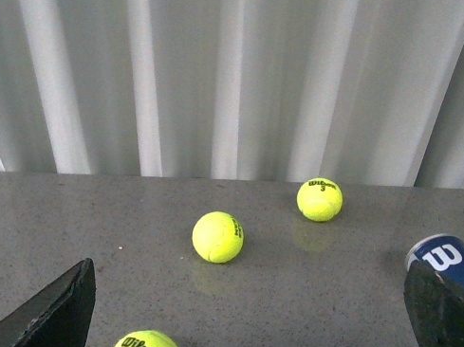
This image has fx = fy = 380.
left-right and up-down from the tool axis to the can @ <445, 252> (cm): right 24.3 / down 18.5
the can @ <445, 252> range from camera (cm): 40.4
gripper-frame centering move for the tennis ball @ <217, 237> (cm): left 0.1 / down 21.2
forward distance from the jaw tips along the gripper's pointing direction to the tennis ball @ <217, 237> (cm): 30.8
